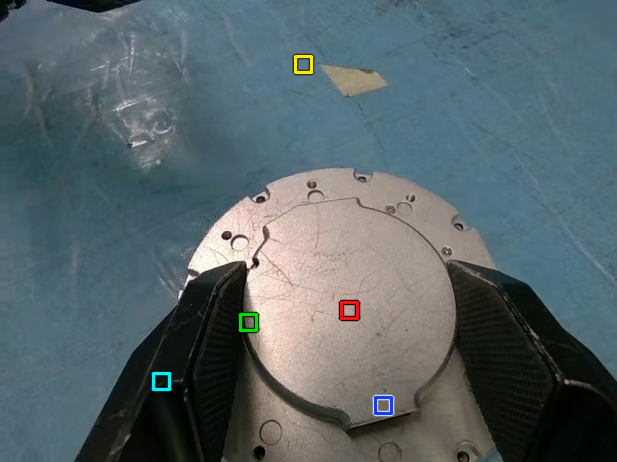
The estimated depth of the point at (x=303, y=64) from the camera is 0.20 m.
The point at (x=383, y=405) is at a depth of 0.08 m.
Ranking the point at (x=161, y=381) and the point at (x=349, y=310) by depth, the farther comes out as the point at (x=349, y=310).
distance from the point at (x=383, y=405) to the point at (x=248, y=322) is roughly 0.04 m
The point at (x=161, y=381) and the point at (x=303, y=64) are 0.19 m apart.
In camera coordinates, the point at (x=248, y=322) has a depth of 0.09 m.
